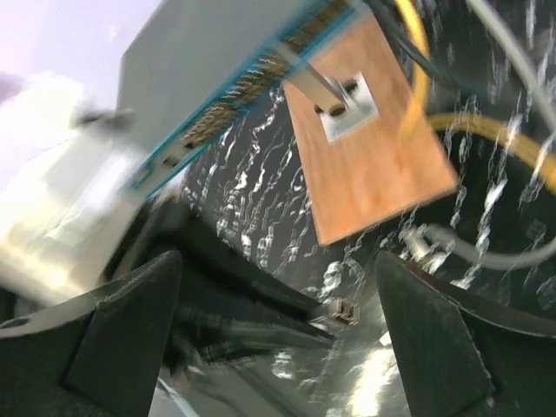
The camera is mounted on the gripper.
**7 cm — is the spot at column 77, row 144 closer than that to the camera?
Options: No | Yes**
No

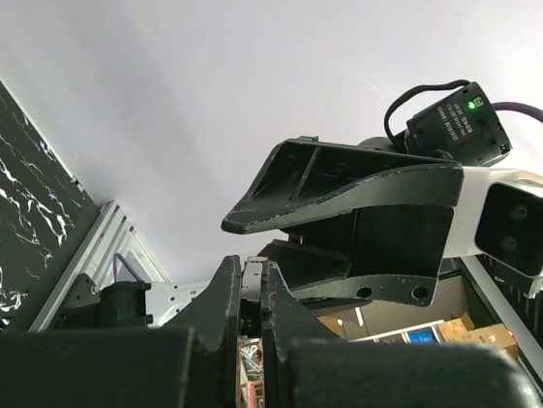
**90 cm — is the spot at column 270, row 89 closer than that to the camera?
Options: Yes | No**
Yes

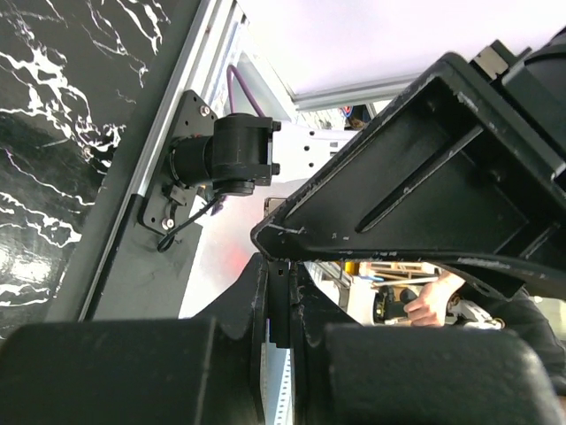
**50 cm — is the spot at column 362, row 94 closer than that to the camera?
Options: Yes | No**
No

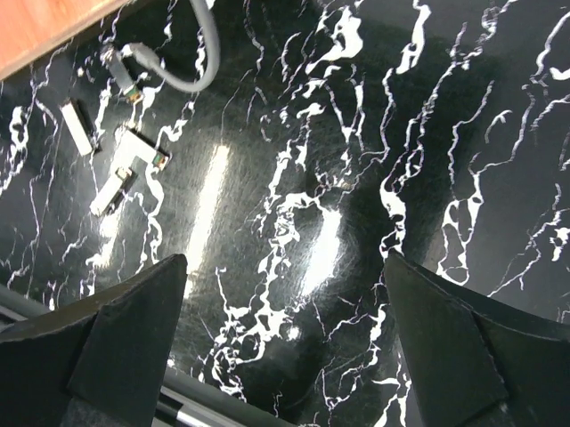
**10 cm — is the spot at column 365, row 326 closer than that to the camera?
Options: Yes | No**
No

